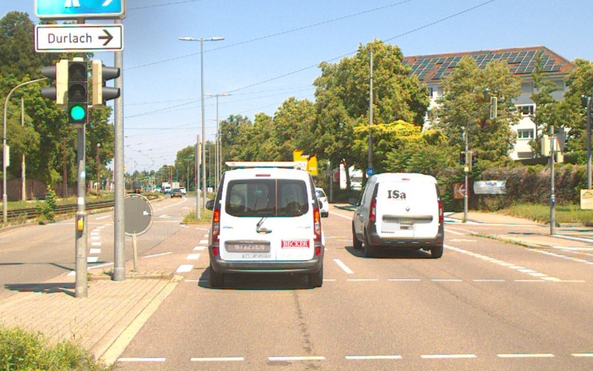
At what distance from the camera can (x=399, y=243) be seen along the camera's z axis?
62.9 ft

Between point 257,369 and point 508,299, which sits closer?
point 257,369

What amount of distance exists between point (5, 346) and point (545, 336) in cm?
534

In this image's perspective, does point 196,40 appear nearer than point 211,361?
No

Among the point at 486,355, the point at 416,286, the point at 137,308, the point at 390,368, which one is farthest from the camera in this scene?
the point at 416,286

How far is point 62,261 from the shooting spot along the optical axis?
1924cm

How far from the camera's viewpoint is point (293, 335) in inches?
370

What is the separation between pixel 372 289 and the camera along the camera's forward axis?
1357 cm

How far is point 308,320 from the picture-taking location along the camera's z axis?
411 inches

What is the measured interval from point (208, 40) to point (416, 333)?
38.5 meters

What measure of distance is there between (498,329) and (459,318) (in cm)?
88

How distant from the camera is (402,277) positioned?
50.0 ft

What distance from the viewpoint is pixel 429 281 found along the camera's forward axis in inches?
578

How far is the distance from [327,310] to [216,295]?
205 centimetres

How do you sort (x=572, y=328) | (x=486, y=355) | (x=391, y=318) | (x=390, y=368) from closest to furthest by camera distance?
(x=390, y=368)
(x=486, y=355)
(x=572, y=328)
(x=391, y=318)

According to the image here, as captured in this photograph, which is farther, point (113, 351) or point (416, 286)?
point (416, 286)

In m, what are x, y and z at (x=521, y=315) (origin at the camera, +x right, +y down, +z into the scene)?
(2.68, 1.48, 10.92)

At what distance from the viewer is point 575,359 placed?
26.7ft

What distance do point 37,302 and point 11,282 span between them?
3673 mm

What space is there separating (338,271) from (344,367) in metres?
8.69

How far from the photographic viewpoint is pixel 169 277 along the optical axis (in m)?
14.9

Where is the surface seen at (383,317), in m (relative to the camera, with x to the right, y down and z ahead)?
(1.01, 1.47, 10.73)

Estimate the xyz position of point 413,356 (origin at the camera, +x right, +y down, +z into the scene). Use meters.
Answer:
(1.05, 1.47, 8.26)
